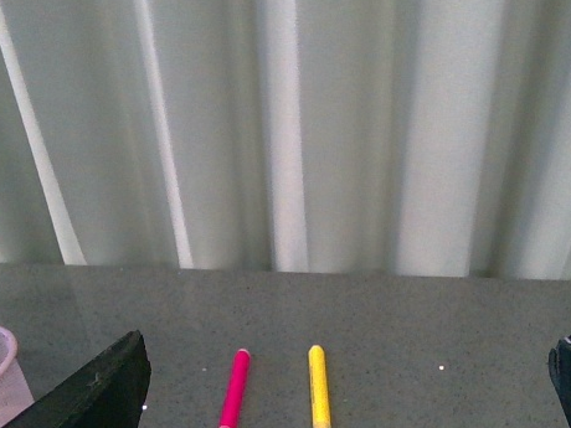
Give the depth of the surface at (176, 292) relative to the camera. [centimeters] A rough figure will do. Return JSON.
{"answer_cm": 62}
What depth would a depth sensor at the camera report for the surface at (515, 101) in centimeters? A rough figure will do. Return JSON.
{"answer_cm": 56}
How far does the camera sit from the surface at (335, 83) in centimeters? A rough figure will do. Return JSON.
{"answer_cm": 54}
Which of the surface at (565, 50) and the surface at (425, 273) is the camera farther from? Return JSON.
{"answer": "surface at (425, 273)"}
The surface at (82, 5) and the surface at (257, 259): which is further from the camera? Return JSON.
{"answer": "surface at (257, 259)"}
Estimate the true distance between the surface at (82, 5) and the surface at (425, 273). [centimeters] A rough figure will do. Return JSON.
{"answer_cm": 52}
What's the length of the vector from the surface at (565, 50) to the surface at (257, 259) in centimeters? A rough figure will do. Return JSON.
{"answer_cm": 45}
